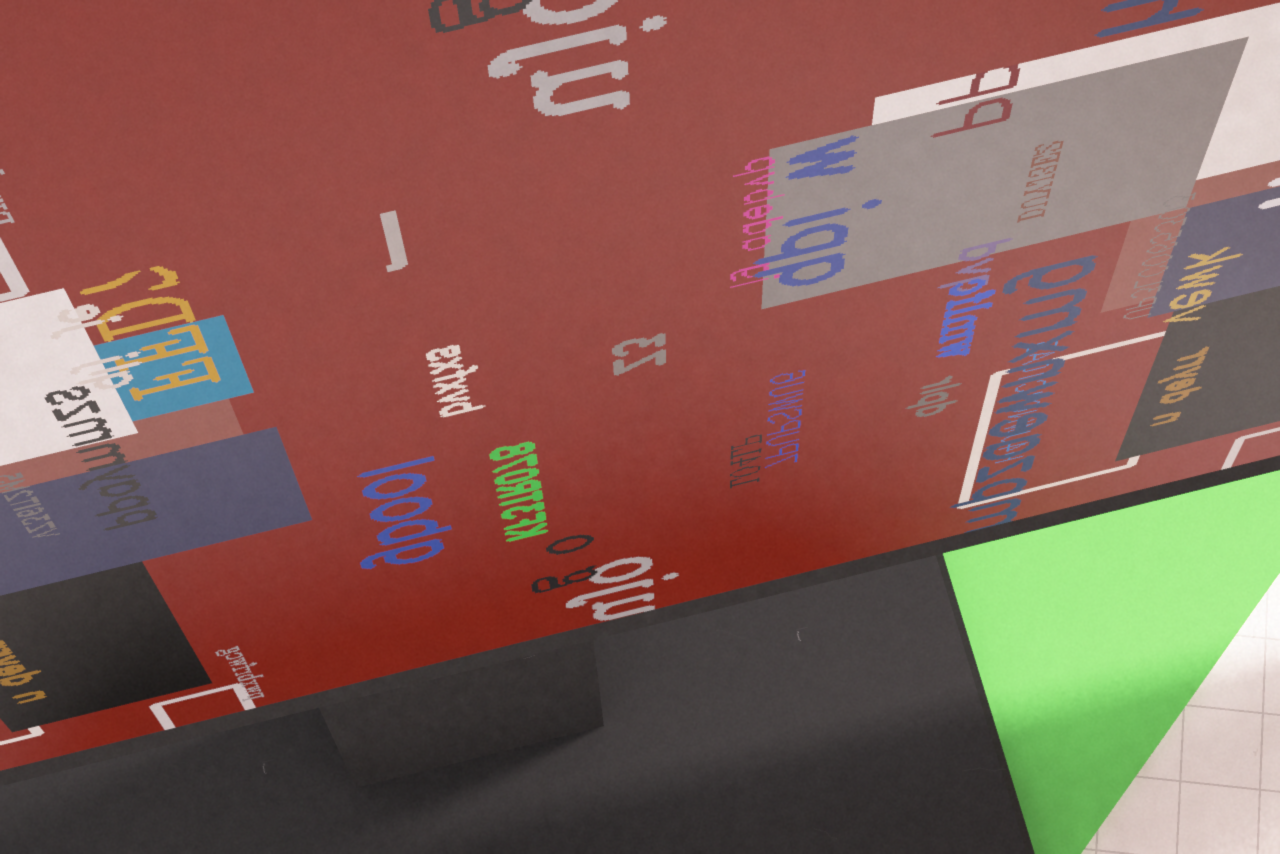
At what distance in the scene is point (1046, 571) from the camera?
639 millimetres

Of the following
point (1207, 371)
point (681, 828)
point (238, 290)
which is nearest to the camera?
point (238, 290)

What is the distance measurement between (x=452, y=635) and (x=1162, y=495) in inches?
5.34

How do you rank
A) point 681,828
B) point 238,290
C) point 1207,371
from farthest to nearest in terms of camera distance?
point 681,828 → point 1207,371 → point 238,290

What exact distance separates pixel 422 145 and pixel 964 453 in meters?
0.17

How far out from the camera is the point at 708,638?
0.62 meters

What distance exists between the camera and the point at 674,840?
0.61 metres

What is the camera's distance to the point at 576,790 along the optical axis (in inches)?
24.14

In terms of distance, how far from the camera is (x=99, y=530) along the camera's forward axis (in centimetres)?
41.3

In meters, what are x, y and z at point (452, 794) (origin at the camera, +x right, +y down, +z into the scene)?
(-0.040, 0.079, 0.613)

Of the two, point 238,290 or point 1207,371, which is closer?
point 238,290

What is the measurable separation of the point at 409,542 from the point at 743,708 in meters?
0.18

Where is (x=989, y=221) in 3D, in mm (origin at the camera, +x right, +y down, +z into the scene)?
(48, -28, 390)

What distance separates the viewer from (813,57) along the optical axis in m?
0.33

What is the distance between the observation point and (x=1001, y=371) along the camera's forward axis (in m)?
0.45

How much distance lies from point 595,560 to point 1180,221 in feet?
0.41

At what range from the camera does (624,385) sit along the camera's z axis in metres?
0.41

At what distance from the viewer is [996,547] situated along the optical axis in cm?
64.2

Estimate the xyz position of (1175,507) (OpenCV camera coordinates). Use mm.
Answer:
(121, 18, 644)

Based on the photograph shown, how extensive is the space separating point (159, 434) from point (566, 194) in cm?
7.3

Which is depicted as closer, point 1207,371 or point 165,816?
point 1207,371

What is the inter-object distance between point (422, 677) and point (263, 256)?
0.19 metres

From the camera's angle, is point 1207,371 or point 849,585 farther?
point 849,585
